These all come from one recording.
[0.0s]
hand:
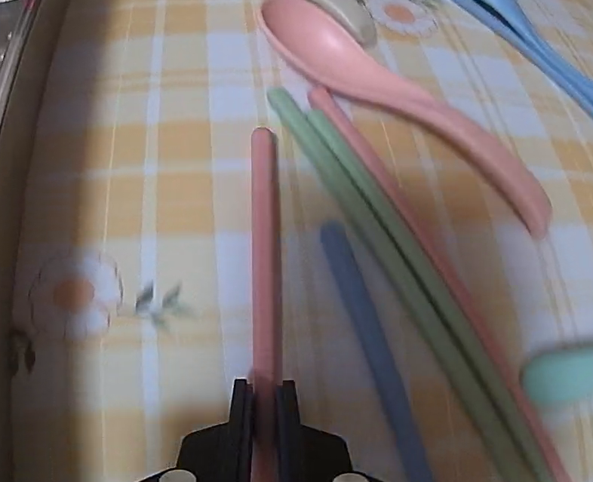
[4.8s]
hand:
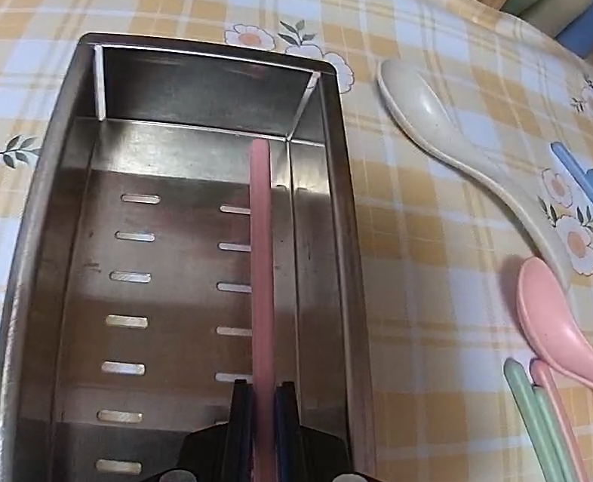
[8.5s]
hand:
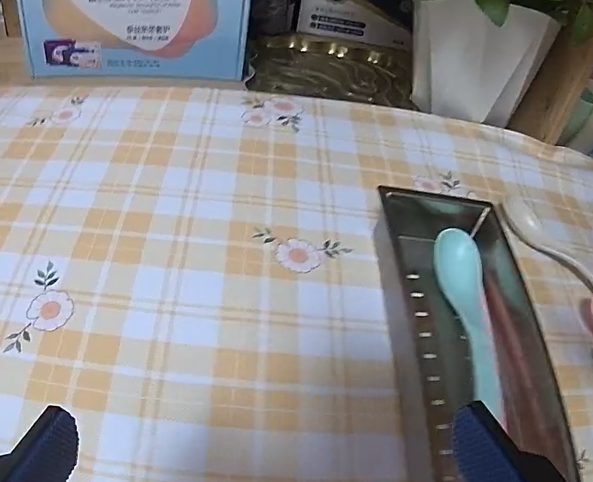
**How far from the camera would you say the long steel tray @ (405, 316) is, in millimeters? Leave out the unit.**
250

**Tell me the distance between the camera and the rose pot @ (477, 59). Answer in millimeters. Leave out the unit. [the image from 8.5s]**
429

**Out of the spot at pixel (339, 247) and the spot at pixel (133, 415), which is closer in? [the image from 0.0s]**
spot at pixel (133, 415)

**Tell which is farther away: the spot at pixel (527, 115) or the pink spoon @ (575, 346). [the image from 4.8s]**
spot at pixel (527, 115)

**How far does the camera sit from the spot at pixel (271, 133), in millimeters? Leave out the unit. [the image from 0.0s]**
172

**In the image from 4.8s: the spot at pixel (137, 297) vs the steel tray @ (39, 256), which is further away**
spot at pixel (137, 297)

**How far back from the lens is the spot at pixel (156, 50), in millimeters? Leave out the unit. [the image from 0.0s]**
185

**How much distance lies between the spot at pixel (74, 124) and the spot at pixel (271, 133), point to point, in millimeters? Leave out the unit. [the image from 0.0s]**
77

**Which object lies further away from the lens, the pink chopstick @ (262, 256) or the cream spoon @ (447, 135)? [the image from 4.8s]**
cream spoon

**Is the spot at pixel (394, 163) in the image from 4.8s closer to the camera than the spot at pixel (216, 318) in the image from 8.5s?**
yes

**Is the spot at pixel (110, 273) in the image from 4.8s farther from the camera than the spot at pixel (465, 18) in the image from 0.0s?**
no

